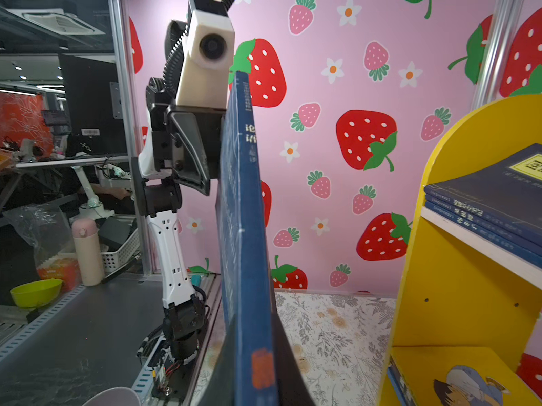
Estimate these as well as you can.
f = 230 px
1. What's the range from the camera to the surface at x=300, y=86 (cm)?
It's 66.9 cm away.
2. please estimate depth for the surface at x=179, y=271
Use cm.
Close to 49.6 cm.
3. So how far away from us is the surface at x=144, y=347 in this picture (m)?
It's 0.530 m away.
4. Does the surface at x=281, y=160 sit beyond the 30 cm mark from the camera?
yep
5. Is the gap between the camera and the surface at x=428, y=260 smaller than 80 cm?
yep
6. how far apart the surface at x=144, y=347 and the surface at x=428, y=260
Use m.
roughly 0.610 m
